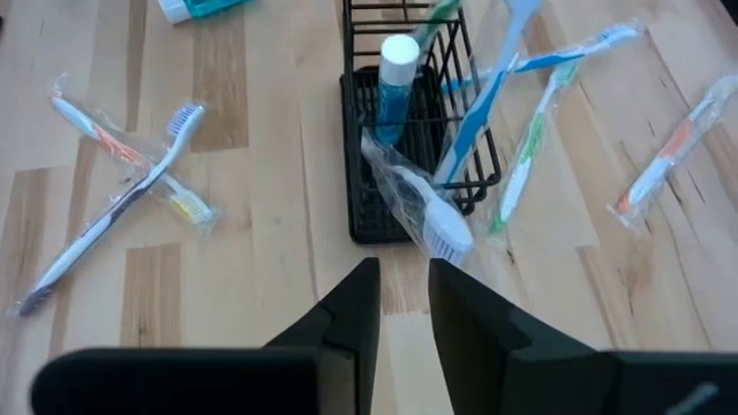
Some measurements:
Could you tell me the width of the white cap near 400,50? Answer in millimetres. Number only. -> 21
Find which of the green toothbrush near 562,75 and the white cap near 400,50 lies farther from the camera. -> green toothbrush
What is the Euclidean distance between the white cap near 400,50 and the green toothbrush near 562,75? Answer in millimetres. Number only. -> 195
